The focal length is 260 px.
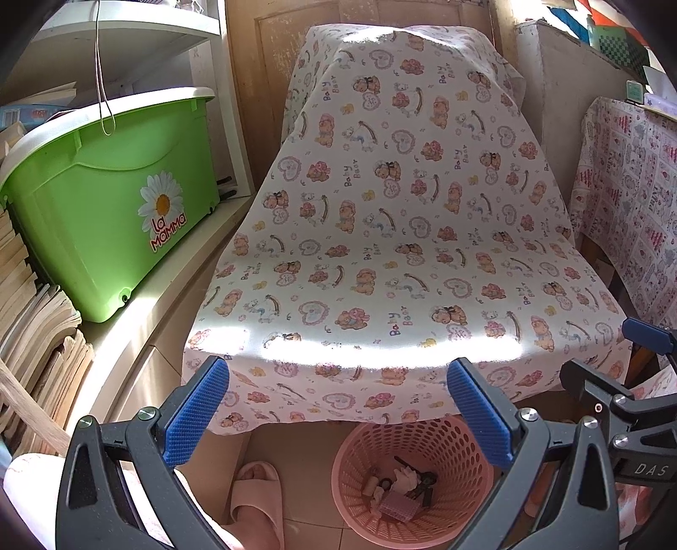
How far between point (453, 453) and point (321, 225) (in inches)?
18.37

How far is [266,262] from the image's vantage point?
36.6 centimetres

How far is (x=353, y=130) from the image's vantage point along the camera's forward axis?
320 mm

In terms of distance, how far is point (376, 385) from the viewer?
0.234 metres

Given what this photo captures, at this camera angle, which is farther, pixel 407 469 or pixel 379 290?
pixel 407 469

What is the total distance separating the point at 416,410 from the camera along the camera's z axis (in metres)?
0.282

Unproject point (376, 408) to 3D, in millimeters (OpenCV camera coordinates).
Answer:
(45, 141, 266)

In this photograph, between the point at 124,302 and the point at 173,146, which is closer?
the point at 124,302

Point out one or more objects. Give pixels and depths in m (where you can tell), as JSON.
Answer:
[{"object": "bear-print cloth", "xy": [394, 237], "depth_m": 0.372}, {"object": "green lidded bin", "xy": [106, 199]}, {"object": "pink mesh waste basket", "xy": [444, 440]}, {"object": "pink slipper", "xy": [258, 495], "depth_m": 0.376}]

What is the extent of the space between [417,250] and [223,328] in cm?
27.0

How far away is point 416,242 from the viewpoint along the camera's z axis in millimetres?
363

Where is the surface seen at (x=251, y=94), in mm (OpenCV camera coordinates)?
(-232, -513, 548)

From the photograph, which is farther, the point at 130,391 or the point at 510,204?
the point at 510,204

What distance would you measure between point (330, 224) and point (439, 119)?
0.753 ft

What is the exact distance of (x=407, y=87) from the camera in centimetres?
27.5

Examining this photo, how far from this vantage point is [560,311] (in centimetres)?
22.3

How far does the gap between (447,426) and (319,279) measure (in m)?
0.327

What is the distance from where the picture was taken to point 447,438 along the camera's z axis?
1.225ft
